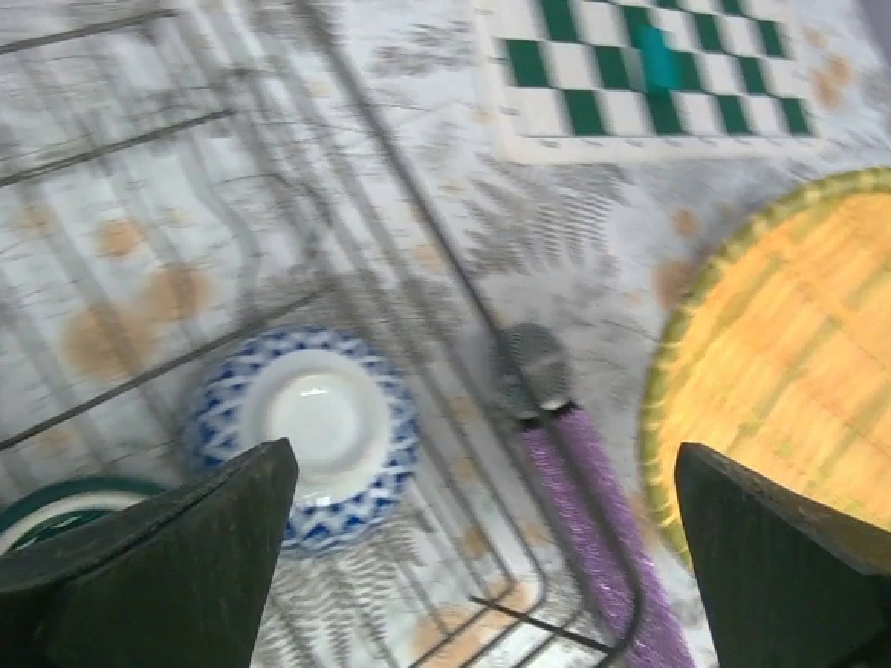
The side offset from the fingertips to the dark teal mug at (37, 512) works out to 5.5 in left.
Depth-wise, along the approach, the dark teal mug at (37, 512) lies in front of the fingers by 0.7 in.
